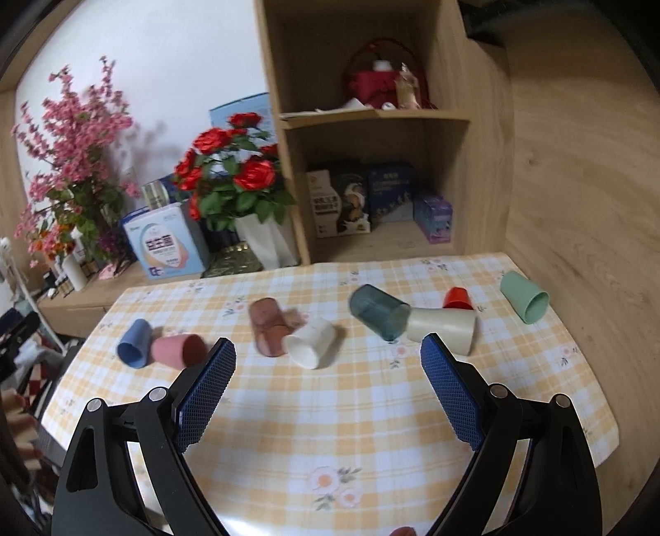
**Range to pixel <390, 441>?
A. 0.267 meters B. 0.185 meters C. 0.129 meters**
A. 0.267 meters

**I need to know which of pixel <466, 147> and pixel <378, 171> is farther from the camera.
A. pixel <466, 147> B. pixel <378, 171>**
B. pixel <378, 171>

**closer one? pixel <166, 131> / pixel <378, 342>
A. pixel <378, 342> B. pixel <166, 131>**
A. pixel <378, 342>

**Which one is more distant from the lens: pixel <319, 196> or pixel <203, 401>?
A. pixel <203, 401> B. pixel <319, 196>**
B. pixel <319, 196>

**Between pixel <466, 147> and pixel <166, 131>, what's the distance?
A. 1.751 meters B. 1.038 meters C. 2.956 meters D. 4.988 meters**
B. 1.038 meters

